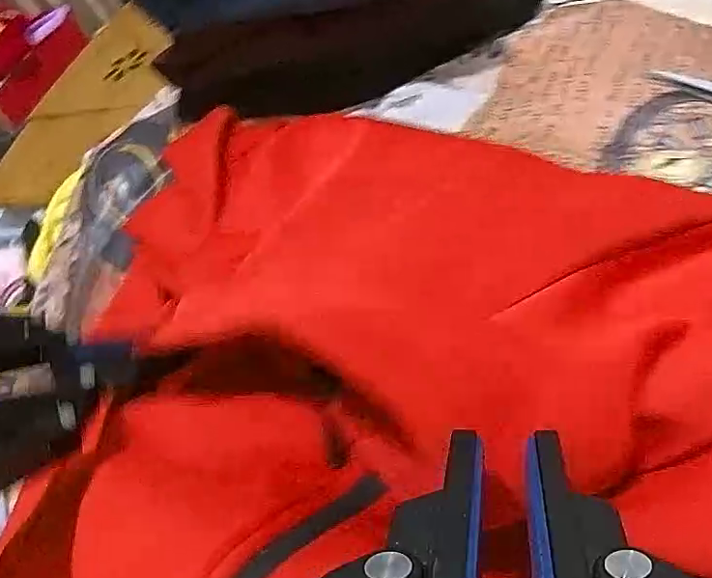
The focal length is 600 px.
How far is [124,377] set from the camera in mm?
255

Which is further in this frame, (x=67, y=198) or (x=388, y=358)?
(x=67, y=198)

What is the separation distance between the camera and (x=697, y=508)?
130mm

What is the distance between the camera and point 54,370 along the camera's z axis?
0.814ft

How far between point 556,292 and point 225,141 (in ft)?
0.954

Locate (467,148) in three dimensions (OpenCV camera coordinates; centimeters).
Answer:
(5.5, -7.2, 29.4)

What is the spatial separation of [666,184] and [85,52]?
39.45 inches

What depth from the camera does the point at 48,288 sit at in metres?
0.471

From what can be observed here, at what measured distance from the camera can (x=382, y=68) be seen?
0.409 m

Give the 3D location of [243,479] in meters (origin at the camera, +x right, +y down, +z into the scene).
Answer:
(-0.044, 0.069, 0.212)

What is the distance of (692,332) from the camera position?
0.161m

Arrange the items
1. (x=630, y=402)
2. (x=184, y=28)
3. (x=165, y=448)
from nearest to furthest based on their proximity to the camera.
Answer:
(x=630, y=402) < (x=165, y=448) < (x=184, y=28)

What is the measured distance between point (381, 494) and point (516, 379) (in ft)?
0.205

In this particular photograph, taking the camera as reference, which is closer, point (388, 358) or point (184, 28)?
point (388, 358)

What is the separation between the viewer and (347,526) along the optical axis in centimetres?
17.8

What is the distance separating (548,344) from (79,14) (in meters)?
1.941

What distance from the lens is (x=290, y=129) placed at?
377 mm

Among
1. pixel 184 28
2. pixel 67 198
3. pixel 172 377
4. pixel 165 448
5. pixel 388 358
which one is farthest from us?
pixel 67 198

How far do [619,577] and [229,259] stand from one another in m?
0.287

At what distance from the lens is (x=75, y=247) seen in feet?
1.476

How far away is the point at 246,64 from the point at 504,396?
13.86 inches

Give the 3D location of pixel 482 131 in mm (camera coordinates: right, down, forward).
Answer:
(74, -95, 345)

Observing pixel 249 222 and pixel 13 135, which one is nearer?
pixel 249 222
